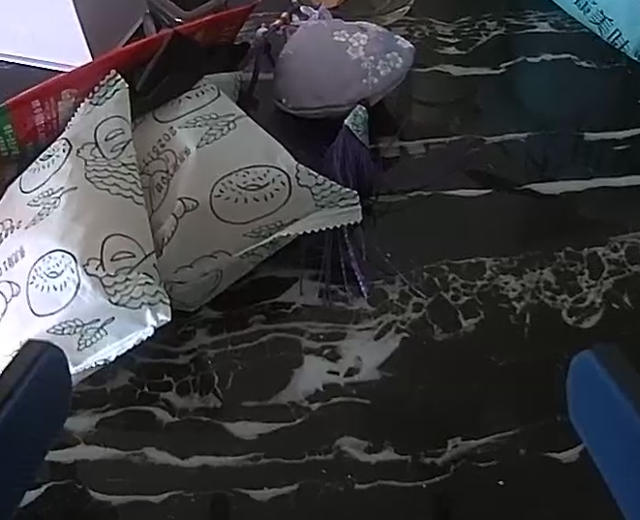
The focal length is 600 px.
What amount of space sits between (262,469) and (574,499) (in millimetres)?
108

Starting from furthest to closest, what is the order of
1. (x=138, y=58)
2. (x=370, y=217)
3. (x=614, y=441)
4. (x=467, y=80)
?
(x=467, y=80) → (x=370, y=217) → (x=138, y=58) → (x=614, y=441)

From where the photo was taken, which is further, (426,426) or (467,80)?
(467,80)

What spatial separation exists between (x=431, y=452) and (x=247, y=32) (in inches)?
9.33

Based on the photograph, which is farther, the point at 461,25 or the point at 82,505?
the point at 461,25

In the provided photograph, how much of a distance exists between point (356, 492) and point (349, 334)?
59 millimetres

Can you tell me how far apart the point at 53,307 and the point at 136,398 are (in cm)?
5.3

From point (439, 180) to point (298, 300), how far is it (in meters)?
0.083

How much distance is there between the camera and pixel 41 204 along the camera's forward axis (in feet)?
0.611

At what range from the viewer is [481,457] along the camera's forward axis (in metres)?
0.194

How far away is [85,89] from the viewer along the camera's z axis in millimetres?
206

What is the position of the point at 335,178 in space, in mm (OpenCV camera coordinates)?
(6, -31, 223)

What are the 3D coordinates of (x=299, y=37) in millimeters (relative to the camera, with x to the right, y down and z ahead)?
(-9, -100, 256)

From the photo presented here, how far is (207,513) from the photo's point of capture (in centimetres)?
18.6

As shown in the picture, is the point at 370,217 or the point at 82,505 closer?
the point at 82,505

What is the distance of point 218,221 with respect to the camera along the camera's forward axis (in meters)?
0.201

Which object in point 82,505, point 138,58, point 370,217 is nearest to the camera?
point 82,505

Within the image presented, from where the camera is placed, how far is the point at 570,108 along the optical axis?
0.906 ft

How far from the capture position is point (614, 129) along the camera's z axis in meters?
0.269

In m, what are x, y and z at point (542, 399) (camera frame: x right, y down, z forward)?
(0.080, 0.053, 0.203)

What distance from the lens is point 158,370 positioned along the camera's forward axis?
0.213m

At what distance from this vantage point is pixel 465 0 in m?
0.324

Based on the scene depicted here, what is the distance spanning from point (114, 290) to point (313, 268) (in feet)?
0.289
